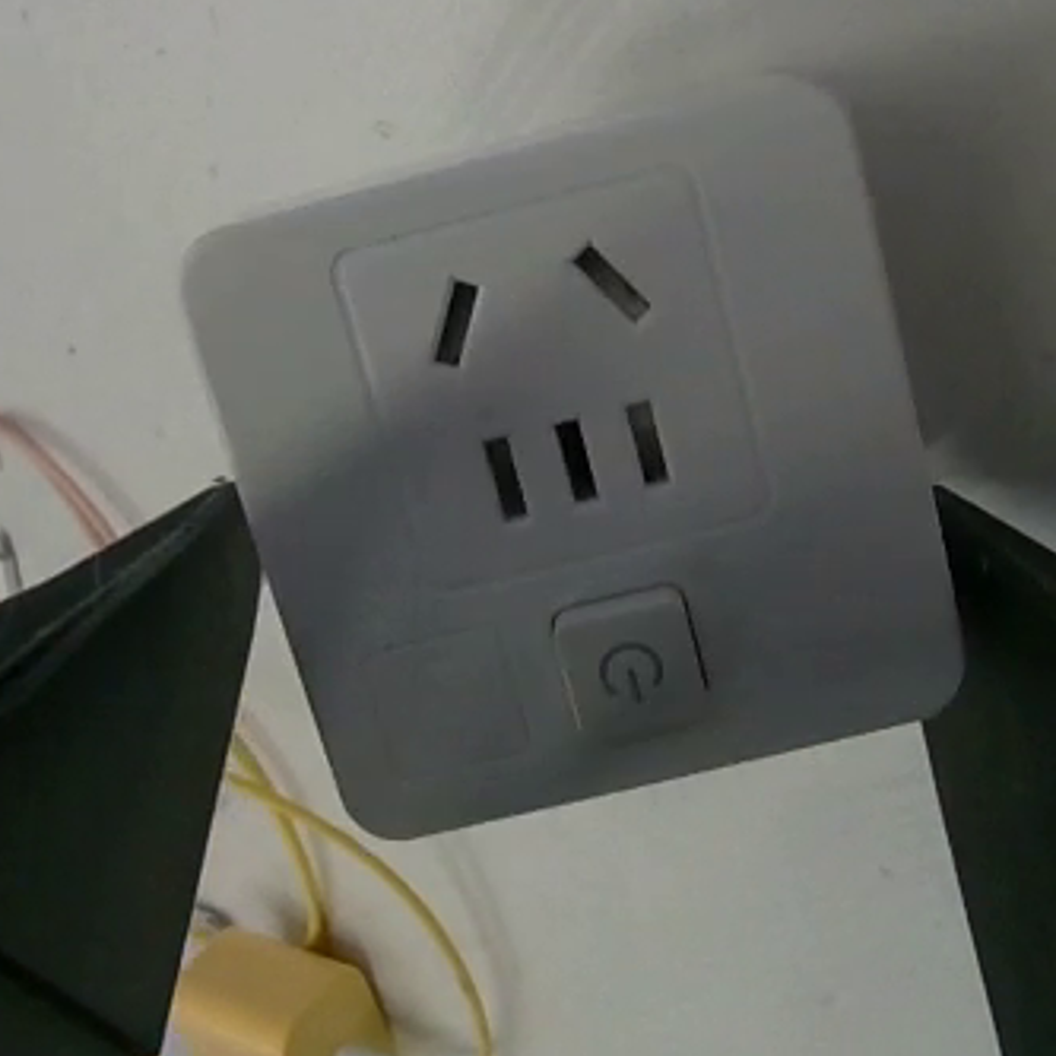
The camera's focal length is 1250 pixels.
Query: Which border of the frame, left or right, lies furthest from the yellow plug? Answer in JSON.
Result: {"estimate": "right"}
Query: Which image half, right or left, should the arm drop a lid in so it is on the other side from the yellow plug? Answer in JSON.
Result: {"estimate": "right"}
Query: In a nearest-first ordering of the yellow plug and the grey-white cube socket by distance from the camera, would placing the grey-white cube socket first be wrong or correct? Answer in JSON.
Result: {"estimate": "correct"}
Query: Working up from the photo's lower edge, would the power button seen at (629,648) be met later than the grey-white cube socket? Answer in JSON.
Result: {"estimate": "no"}
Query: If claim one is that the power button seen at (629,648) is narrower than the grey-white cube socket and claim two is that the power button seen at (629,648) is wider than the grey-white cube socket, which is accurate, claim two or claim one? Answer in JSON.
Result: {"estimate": "claim one"}
